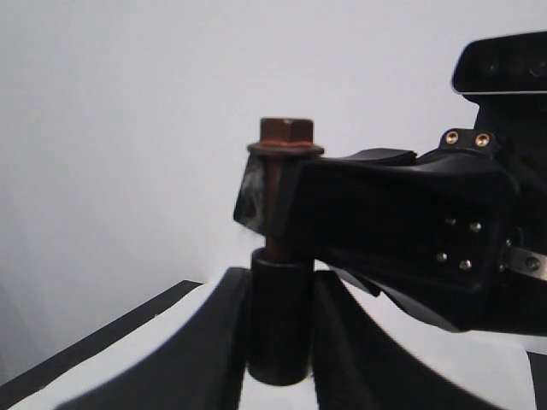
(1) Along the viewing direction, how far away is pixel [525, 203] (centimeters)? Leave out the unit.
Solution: 13.6
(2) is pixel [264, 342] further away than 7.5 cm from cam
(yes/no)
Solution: yes
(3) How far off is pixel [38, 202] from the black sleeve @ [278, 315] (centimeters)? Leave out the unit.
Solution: 113.1
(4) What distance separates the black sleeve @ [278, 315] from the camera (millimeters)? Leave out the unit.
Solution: 108
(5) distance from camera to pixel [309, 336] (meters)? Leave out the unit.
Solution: 0.112
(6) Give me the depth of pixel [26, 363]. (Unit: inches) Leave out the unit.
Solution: 48.2
